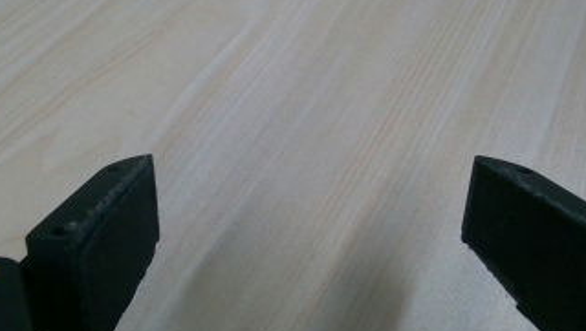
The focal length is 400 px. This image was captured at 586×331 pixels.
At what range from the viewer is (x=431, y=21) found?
6.85 inches

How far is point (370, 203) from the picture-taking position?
0.136 meters

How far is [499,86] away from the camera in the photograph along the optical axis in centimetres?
16.0

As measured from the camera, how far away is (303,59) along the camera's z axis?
161 mm

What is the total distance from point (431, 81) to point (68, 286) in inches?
5.63

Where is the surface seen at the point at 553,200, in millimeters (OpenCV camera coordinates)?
(48, 6, 76)

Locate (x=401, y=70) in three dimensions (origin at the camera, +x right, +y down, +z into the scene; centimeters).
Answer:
(4.4, -3.9, 16.1)

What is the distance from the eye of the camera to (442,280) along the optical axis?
12.6cm

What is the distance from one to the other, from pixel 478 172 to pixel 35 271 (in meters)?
0.091

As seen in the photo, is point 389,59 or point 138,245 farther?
point 389,59

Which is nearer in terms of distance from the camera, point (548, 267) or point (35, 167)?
point (548, 267)

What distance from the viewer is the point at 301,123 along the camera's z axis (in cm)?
14.8

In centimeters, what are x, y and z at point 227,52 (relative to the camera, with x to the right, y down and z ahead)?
(-2.7, -4.7, 16.1)

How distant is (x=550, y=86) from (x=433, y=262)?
0.300ft

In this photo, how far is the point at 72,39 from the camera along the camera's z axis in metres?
0.160

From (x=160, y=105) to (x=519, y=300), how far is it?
0.127m

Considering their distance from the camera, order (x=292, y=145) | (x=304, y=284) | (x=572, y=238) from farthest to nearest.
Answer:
(x=292, y=145) → (x=304, y=284) → (x=572, y=238)

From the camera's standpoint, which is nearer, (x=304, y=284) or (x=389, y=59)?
(x=304, y=284)

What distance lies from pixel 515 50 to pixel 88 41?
0.179m

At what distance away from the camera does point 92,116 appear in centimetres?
14.5

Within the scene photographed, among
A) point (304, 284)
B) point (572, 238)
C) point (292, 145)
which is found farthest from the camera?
point (292, 145)

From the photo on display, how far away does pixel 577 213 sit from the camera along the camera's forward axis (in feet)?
0.233

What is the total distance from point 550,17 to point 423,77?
7.2cm
